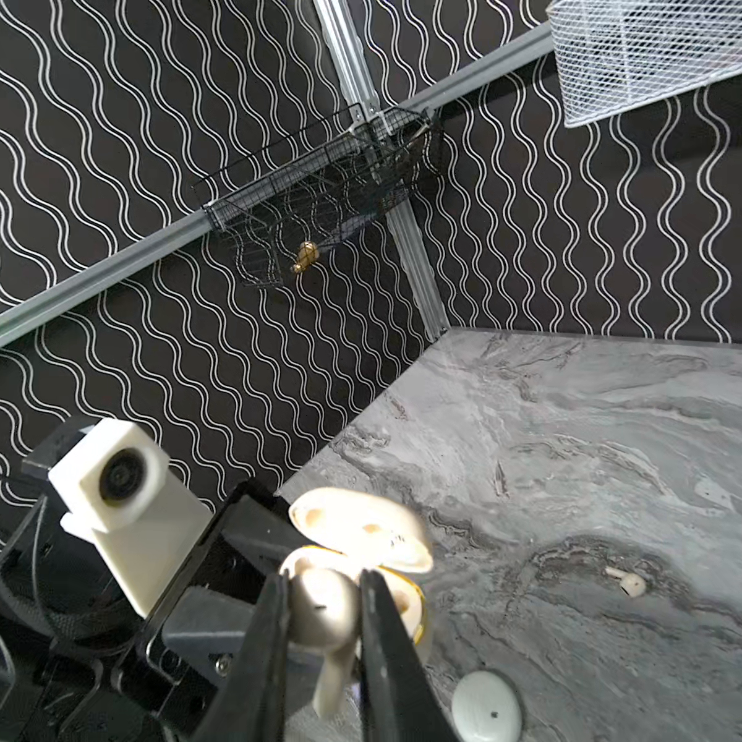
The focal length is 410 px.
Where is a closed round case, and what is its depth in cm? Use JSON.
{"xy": [486, 706], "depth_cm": 30.7}
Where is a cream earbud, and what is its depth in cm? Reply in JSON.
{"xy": [325, 616], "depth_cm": 8.7}
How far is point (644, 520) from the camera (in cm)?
38.5
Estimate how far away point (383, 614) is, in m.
0.077
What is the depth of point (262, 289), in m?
0.683
